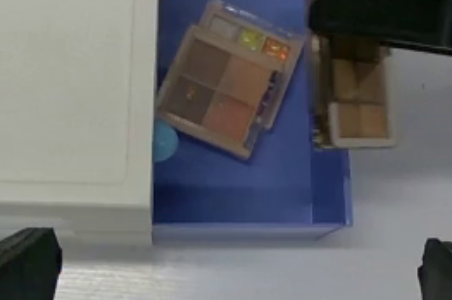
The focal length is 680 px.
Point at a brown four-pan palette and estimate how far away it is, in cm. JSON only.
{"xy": [225, 83], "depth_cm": 42.9}
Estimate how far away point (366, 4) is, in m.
0.282
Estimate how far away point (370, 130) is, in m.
0.320
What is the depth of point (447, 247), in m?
0.135
